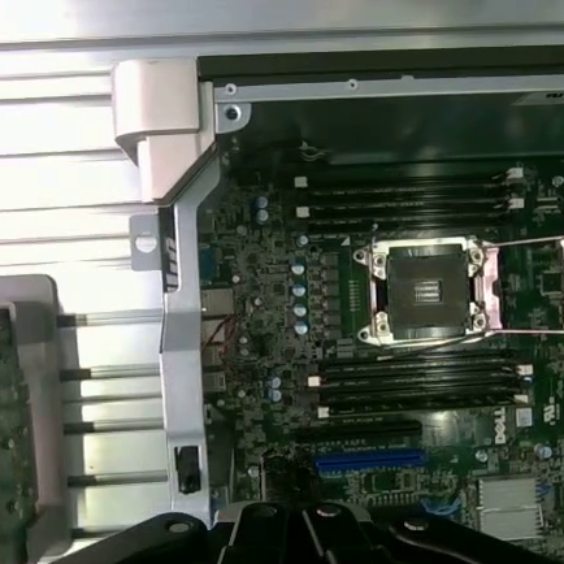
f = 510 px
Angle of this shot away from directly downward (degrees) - 3°
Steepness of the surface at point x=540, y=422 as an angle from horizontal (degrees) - 1°
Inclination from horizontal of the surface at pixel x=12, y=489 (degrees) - 89°
